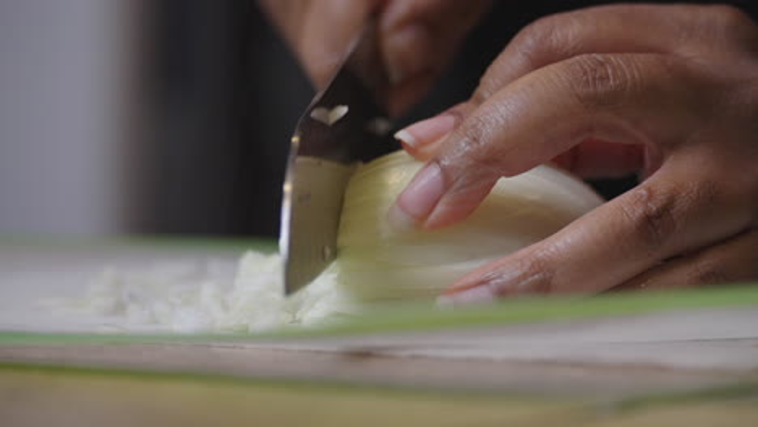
Tell me the distance from the camera to the knife.
0.360 m.

